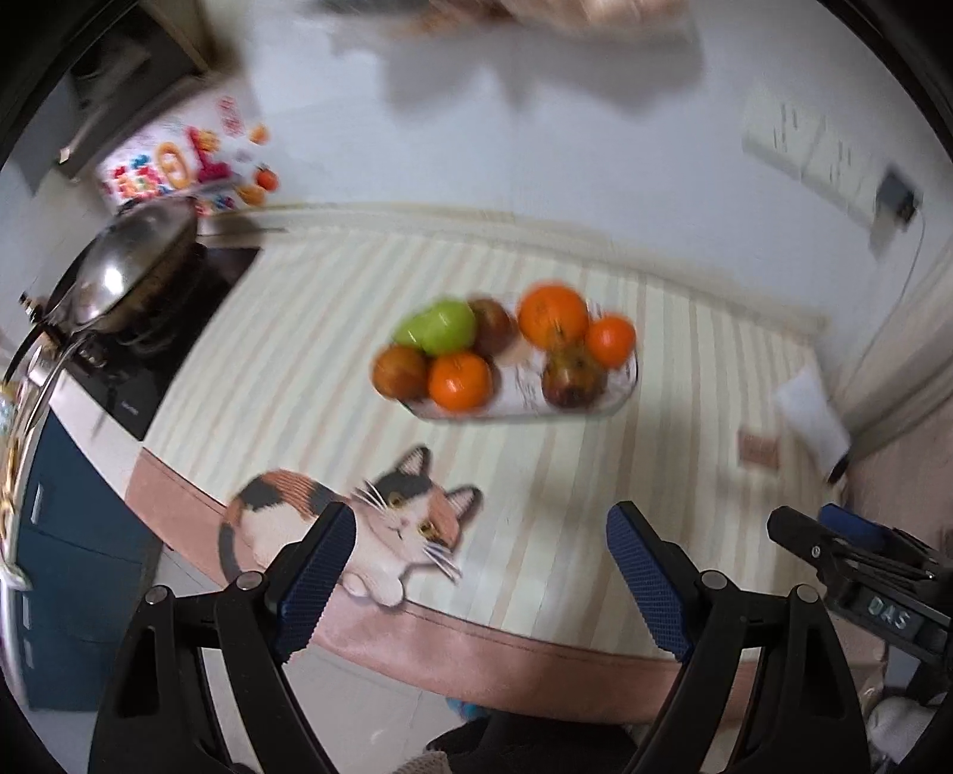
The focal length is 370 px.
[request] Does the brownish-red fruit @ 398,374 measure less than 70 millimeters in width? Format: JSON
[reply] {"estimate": true}
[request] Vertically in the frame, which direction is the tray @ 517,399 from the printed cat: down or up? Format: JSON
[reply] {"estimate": "up"}
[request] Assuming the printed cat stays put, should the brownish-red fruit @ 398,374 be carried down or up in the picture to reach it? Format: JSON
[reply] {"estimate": "down"}
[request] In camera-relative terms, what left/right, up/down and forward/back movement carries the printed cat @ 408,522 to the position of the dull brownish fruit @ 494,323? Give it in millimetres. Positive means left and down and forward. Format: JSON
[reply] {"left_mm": -83, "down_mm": -195, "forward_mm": 31}
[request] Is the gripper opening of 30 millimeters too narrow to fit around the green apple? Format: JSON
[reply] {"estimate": true}
